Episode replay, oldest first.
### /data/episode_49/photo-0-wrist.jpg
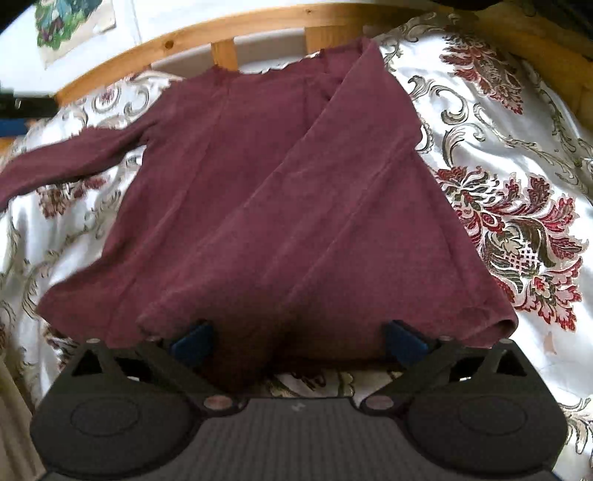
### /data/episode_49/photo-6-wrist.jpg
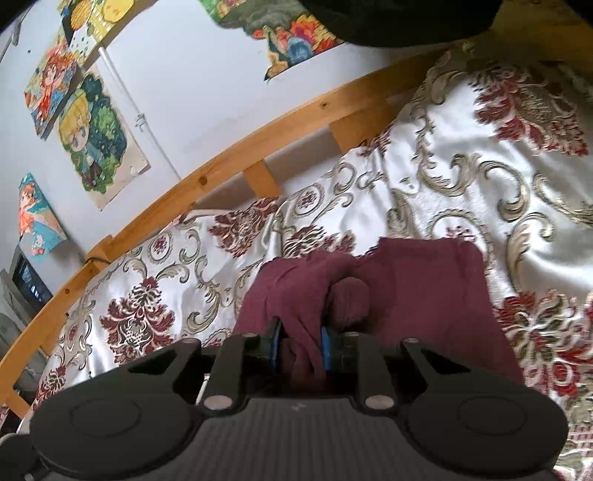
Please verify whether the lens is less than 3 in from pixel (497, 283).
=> no
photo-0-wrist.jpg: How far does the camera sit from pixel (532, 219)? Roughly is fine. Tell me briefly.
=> 7 in or so.
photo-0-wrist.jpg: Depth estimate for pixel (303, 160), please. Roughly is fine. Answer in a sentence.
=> It's 11 in away.
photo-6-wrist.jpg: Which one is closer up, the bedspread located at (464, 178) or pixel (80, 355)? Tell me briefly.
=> Closer: the bedspread located at (464, 178)
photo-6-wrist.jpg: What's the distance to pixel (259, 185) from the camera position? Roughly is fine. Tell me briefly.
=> 21 in from the camera.
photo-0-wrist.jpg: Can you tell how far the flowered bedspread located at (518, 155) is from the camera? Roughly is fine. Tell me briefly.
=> Roughly 8 in from the viewpoint.
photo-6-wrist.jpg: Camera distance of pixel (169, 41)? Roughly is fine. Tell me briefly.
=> Roughly 17 in from the viewpoint.
